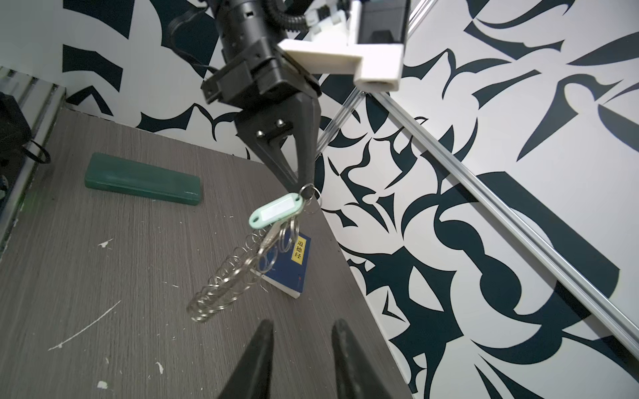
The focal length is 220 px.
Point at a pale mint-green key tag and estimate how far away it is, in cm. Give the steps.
Position in the image: (287, 205)
Edge pixels: (249, 222), (302, 198)
Apparent size = √((302 − 249)² + (222 − 198)²) = 58 px
True size ≈ 4.8 cm
Depth = focal length × true size ÷ apparent size = 220 × 4.8 ÷ 58 = 18.2 cm
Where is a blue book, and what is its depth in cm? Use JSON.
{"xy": [287, 273], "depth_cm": 53.2}
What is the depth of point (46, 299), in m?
0.290
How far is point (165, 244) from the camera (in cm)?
42.5
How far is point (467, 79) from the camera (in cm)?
57.3
